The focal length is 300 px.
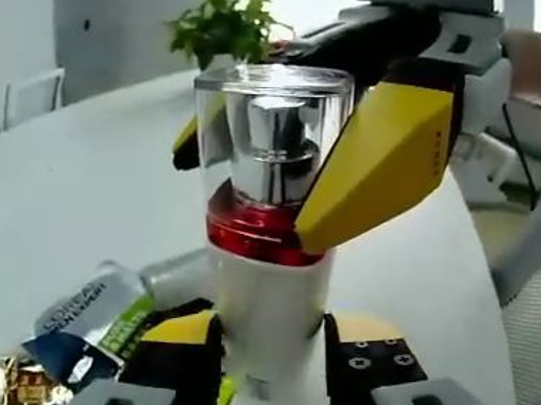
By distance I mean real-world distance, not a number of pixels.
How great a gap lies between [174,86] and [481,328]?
116.0 centimetres

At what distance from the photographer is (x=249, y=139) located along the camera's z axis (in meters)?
0.070

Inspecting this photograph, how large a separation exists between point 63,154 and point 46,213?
0.734 ft

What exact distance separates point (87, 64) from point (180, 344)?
125.67 inches

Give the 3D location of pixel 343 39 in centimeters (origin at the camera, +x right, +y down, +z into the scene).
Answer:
(3.4, -7.4, 12.1)

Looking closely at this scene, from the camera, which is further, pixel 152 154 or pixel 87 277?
pixel 152 154

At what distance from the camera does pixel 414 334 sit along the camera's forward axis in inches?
7.19

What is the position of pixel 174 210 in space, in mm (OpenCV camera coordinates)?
(-104, 9, 320)

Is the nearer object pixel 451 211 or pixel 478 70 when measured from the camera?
pixel 478 70

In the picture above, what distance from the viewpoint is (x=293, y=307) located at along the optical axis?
91 millimetres

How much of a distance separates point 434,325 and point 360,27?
0.660 ft

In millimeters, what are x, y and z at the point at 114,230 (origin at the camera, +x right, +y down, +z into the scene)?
(-160, 30, 283)

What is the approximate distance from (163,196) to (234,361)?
0.270 m

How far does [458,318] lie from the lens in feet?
0.616

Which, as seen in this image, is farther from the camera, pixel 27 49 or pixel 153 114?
pixel 27 49

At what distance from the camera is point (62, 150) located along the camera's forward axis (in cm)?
48.6

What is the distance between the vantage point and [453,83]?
0.216 feet

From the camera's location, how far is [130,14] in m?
2.072

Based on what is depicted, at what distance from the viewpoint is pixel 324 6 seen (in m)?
1.853

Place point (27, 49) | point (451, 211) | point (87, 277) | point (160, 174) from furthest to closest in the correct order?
1. point (27, 49)
2. point (160, 174)
3. point (451, 211)
4. point (87, 277)

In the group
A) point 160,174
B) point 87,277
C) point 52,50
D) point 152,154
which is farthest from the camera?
point 52,50

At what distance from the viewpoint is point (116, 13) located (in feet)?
6.801

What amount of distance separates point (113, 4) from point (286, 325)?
301.8cm
